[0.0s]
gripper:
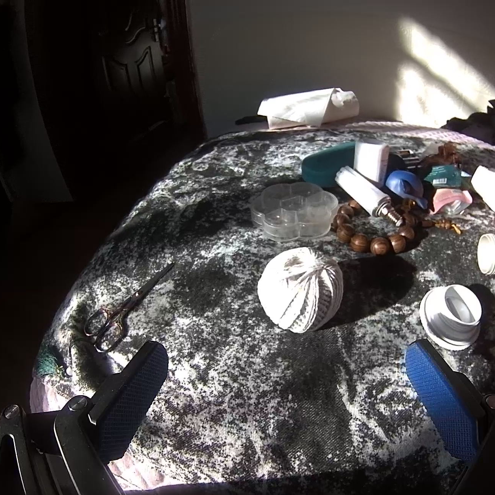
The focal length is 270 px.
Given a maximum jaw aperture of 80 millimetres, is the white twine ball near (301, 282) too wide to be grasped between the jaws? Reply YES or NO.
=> NO.
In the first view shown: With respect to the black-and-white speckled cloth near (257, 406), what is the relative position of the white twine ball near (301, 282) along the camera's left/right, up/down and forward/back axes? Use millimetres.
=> right by 32, then up by 88, then forward by 25
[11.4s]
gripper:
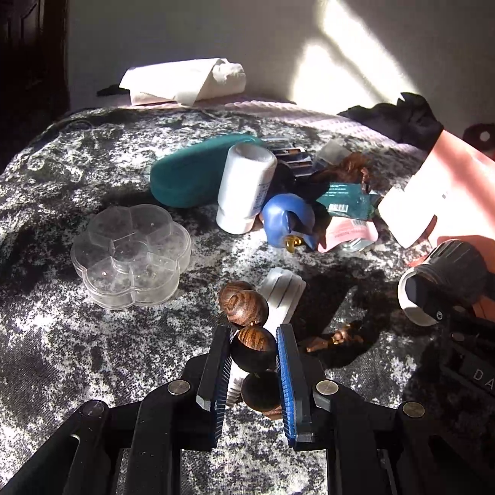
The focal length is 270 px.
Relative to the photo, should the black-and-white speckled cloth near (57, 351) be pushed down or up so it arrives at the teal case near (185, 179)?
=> up
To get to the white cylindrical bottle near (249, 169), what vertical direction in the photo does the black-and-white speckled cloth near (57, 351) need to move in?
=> up
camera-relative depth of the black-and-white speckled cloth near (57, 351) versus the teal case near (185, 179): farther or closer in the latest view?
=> closer
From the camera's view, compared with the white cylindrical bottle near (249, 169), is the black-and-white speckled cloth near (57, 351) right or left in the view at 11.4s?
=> left
